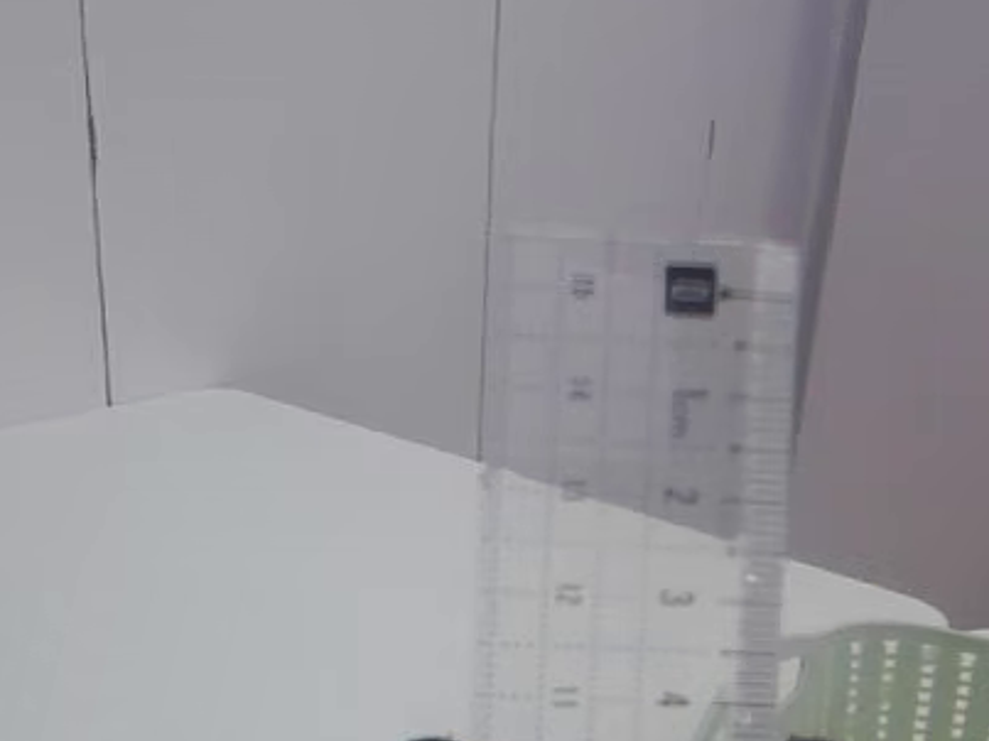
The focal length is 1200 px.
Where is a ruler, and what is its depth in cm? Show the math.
Position in the image: (639, 357)
Opposite edges: (478, 685), (777, 699)
Span in the image = √((777 − 478)² + (699 − 685)²) = 299 px
Real span ≈ 2.9 cm
Depth = focal length × real span ÷ span in the image = 1200 × 2.9 ÷ 299 = 11.6 cm
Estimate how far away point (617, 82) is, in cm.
122.2
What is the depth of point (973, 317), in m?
1.668
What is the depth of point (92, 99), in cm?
78.4
